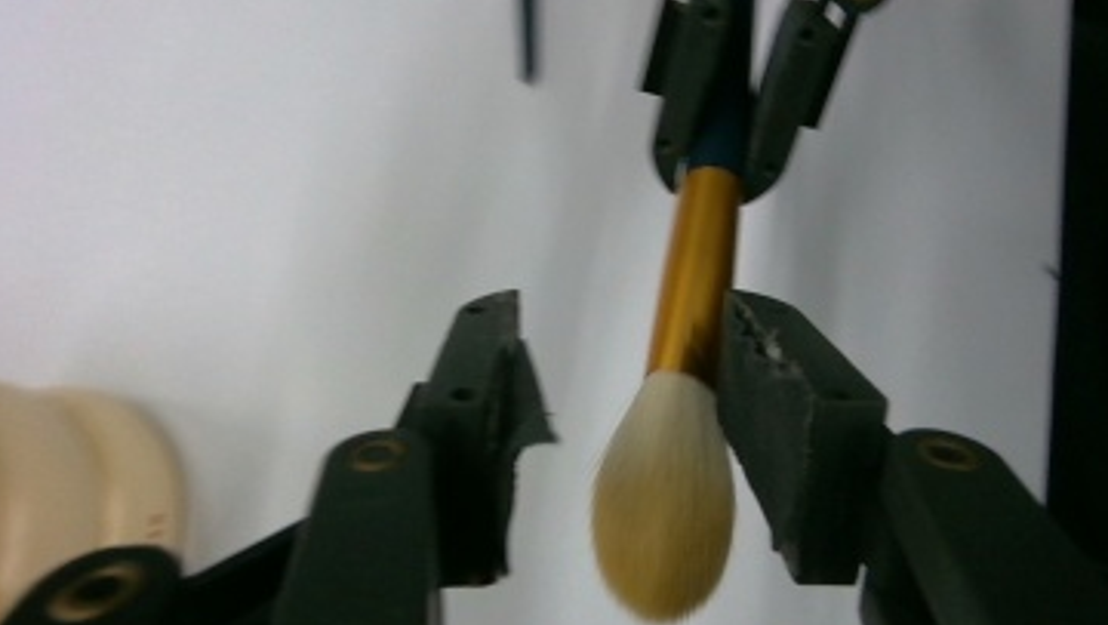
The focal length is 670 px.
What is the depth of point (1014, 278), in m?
0.20
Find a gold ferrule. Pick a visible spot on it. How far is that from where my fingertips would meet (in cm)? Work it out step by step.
Where the fingertips would meet: at (626, 343), depth ~ 11.4 cm
Gold ferrule: at (703, 238), depth ~ 11.8 cm
Ahead = object depth - fingertip depth = 11.8 - 11.4 = 0.4 cm
Right of the fingertips ~ 1.4 cm
Down from the fingertips ~ -1.8 cm
Straight-line distance = sqrt(ahead**2 + right**2 + down**2) = sqrt(0.4**2 + 1.4**2 + (-1.8)**2) = 2.3 cm
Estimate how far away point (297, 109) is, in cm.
27.5
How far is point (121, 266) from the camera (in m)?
0.28
